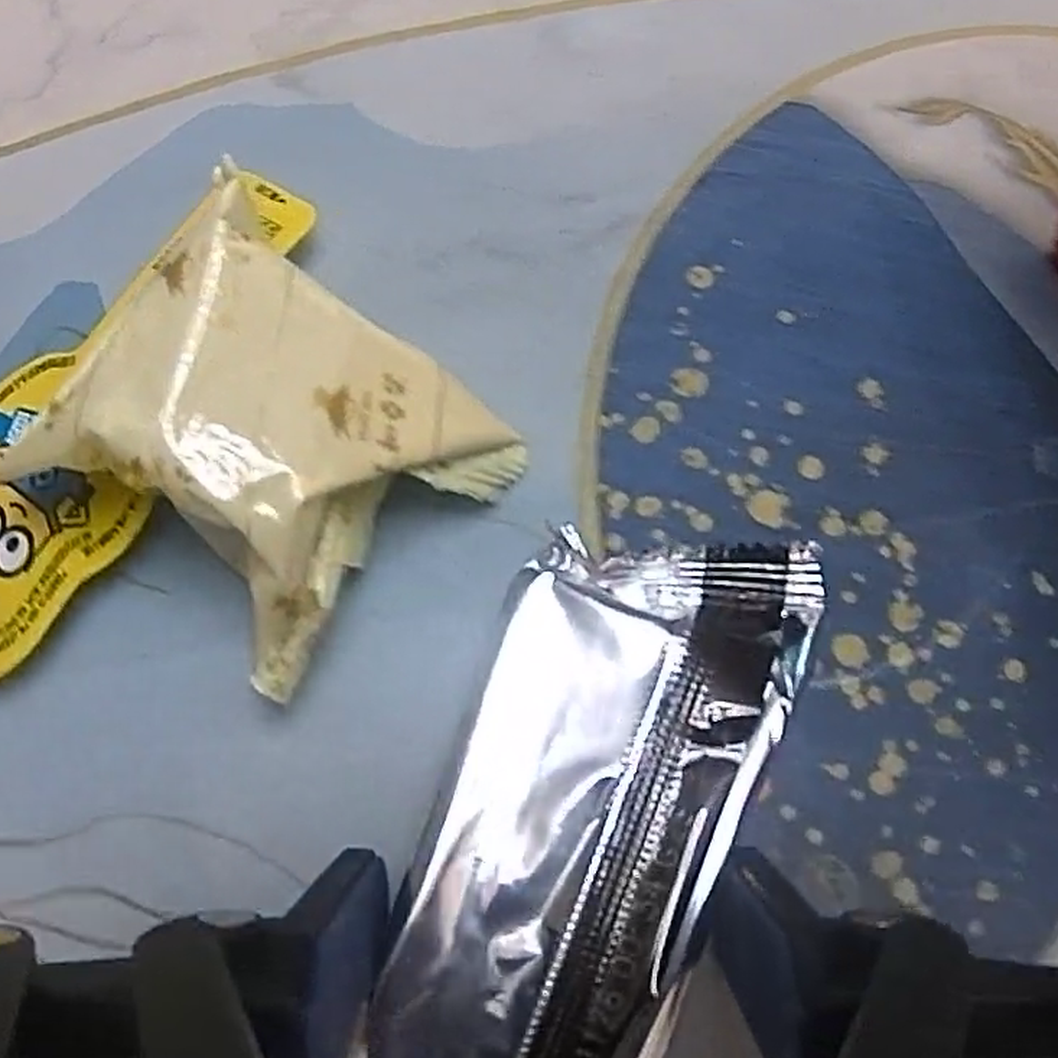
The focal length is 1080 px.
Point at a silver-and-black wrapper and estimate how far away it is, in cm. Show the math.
Pixel: (644, 683)
Edges: (439, 804), (703, 907)
Span in pixels = √((703 − 439)² + (907 − 804)²) = 283 px
Real span ≈ 3.6 cm
Distance from the camera = focal length × real span ÷ span in pixels = 1080 × 3.6 ÷ 283 = 13.7 cm
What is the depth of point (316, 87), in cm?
22.8
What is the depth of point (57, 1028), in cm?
8.4
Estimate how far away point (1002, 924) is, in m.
0.165
